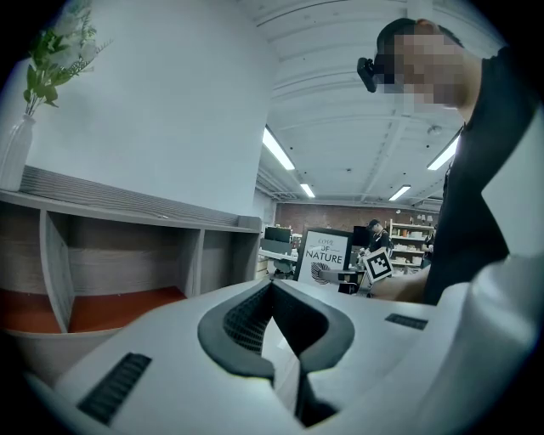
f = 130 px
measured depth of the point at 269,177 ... 373.7 cm.
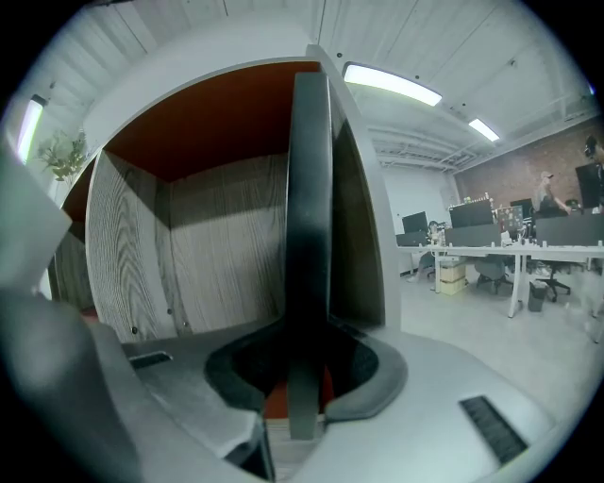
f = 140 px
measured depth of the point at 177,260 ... 17.8 cm.
